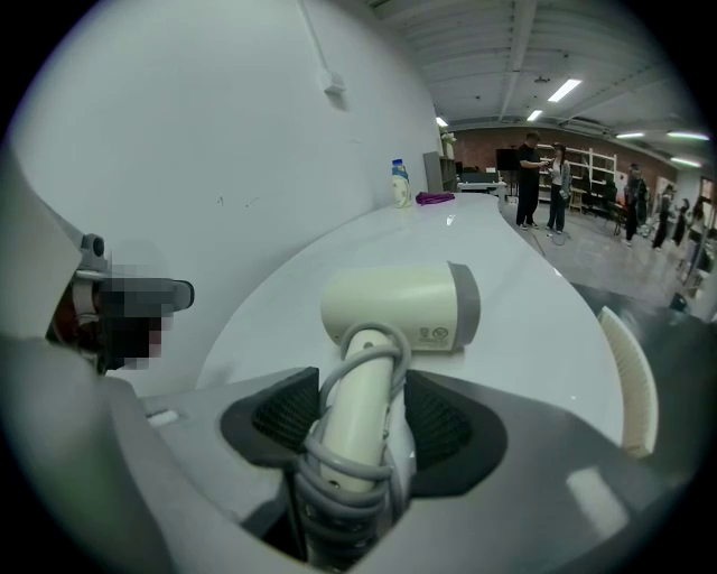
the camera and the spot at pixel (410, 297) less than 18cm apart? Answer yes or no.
Yes.
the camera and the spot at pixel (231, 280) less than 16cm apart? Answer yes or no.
No.
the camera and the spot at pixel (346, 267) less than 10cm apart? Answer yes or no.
No.
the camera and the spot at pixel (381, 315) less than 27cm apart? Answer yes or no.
Yes.
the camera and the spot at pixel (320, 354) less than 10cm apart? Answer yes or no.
No.
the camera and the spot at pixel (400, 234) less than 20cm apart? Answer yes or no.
No.
